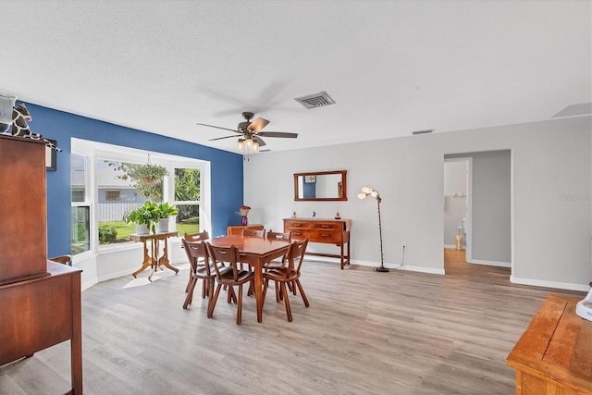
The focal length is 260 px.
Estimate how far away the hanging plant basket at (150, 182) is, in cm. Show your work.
Endpoints: (140, 181), (159, 181)
Physical size ≈ 32.8 cm
Size in the image = 159 − 140 = 19 px
Distance = focal length × physical size / size in the image = 260 × 32.8 / 19 = 448.8 cm
